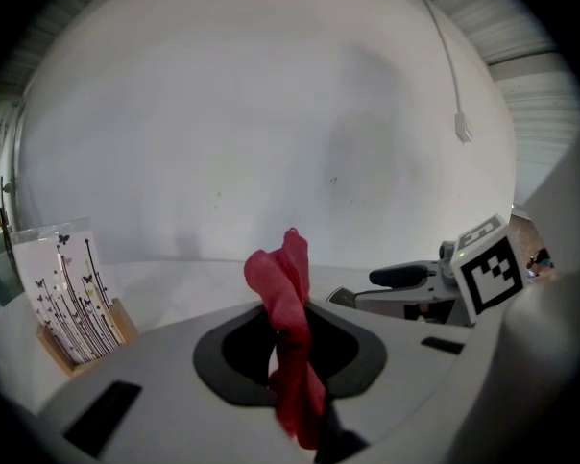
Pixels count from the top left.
distance from the cloth located at (x=283, y=287) to the spot at pixel (x=204, y=118) is roughly 35.4 centimeters
Going straight from the spot at pixel (x=214, y=123) to the spot at pixel (x=221, y=162) covers 8.8 centimeters.
Measured from the camera, the farther of the cloth located at (x=283, y=287) and the spot at pixel (x=157, y=186) is the spot at pixel (x=157, y=186).
The camera's distance to the spot at pixel (x=160, y=173) comes out to 24.6 centimeters.
The distance from the camera to the spot at pixel (x=221, y=162) is 26.3 centimeters.
Seen from the camera, the spot at pixel (x=214, y=123) lies at a depth of 23.6 centimeters.
